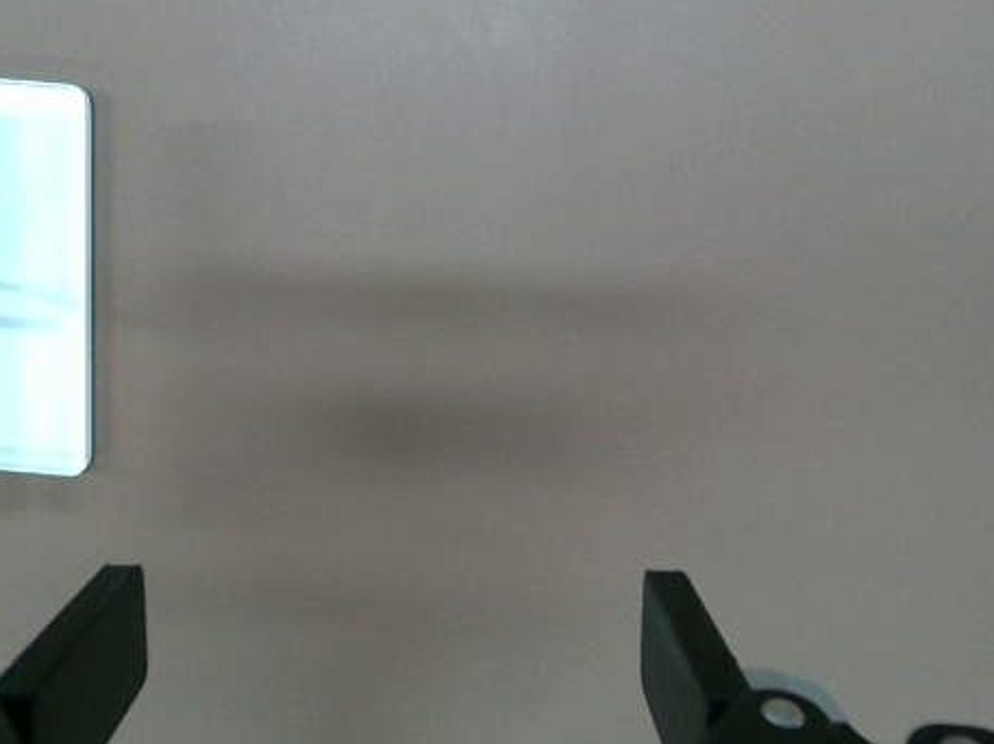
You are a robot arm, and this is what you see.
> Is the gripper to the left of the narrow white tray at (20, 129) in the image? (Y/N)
N
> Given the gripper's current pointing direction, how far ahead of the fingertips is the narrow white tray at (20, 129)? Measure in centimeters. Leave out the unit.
33.7
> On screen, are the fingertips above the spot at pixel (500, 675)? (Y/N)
Y
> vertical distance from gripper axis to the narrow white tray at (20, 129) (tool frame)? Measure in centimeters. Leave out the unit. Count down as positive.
-11.4
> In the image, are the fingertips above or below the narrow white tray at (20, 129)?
below
